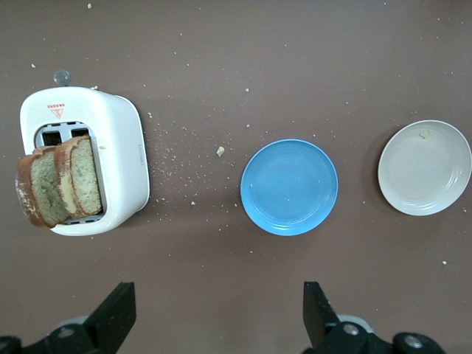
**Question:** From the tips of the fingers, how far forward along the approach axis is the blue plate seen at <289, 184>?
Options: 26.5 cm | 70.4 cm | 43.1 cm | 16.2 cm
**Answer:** 43.1 cm

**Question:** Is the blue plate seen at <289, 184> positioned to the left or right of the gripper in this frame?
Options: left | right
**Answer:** right

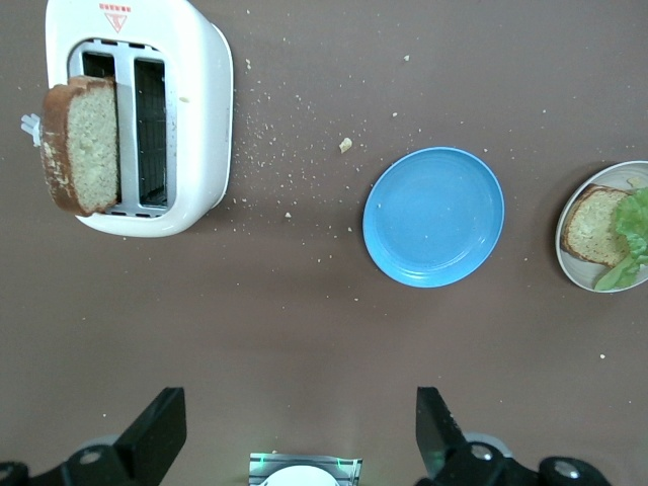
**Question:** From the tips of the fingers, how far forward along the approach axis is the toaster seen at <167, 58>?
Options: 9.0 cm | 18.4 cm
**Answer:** 18.4 cm

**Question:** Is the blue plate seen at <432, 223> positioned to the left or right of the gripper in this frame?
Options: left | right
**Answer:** right

